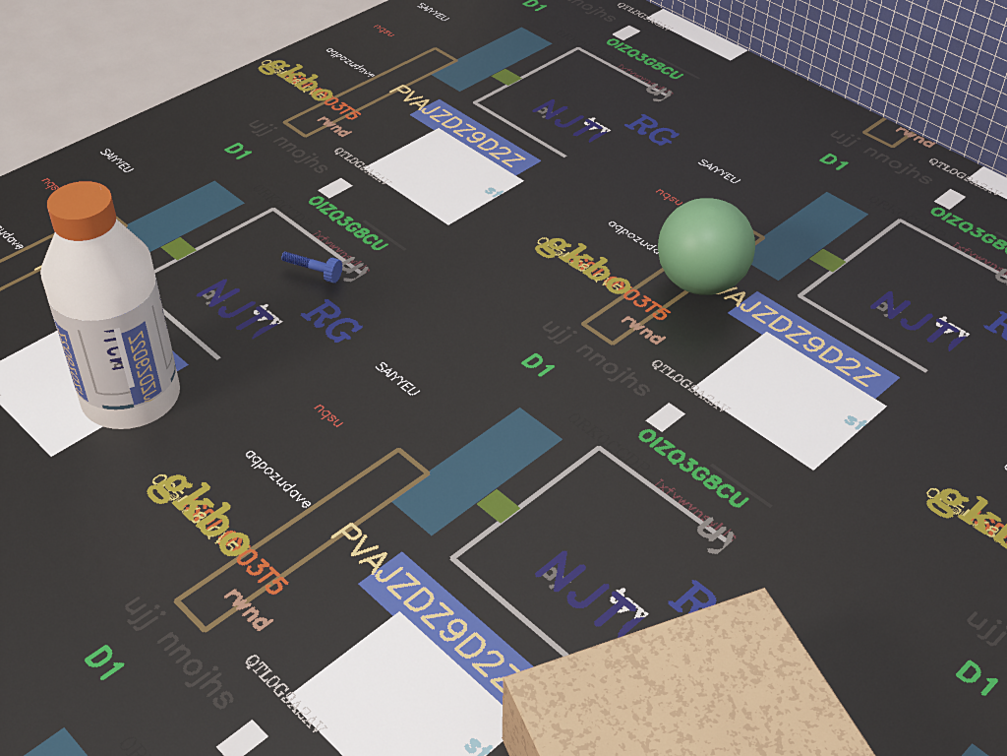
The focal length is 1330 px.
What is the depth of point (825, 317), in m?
0.78
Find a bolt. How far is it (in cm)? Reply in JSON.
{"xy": [326, 268], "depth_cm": 79.0}
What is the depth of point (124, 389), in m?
0.69
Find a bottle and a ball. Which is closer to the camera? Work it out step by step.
Bottle: pixel (107, 311), depth ≈ 65.5 cm
Ball: pixel (706, 246), depth ≈ 75.5 cm
Depths: 65.5 < 75.5
Answer: bottle
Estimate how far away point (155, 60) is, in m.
2.61
